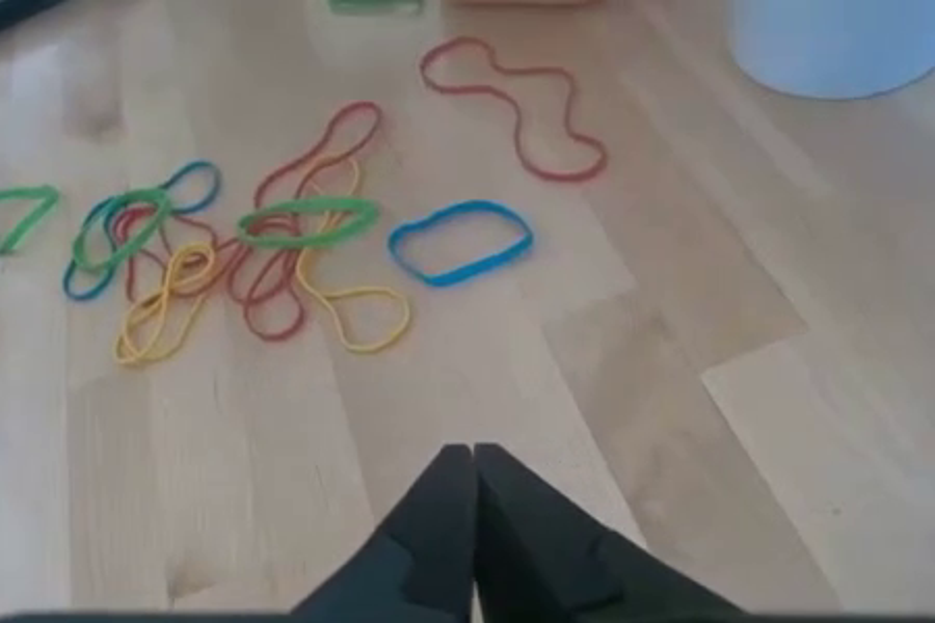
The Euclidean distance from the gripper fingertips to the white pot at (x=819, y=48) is 11.7 in.
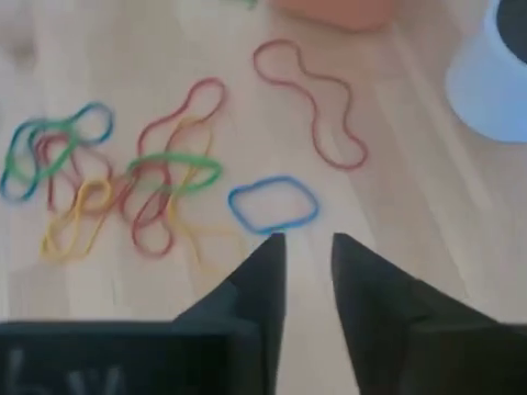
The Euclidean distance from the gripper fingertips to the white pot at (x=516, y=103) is 8.7 in.
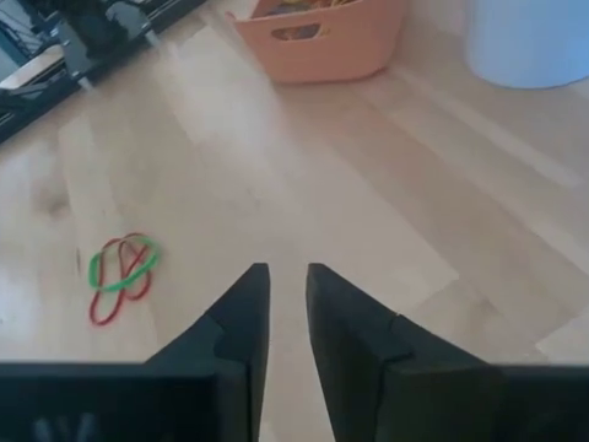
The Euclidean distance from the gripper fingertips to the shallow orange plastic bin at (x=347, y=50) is 10.5 in.
